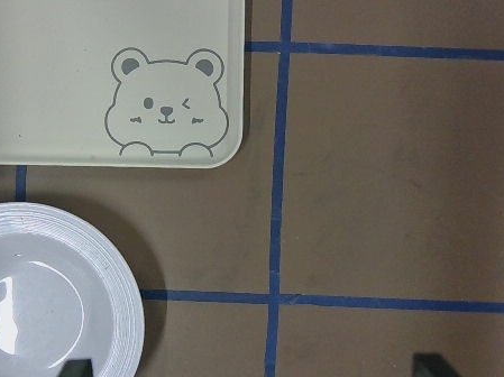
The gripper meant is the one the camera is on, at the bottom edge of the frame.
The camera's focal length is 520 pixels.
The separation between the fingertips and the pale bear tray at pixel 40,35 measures 16.4 inches.
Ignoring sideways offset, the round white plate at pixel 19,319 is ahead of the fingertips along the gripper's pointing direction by 12.9 inches.
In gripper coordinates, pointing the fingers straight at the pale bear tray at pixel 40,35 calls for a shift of 6.8 inches to the left and 6.4 inches up.
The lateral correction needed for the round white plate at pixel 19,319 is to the left.
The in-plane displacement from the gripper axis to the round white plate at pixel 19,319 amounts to 7.7 inches to the left and 4.2 inches down.
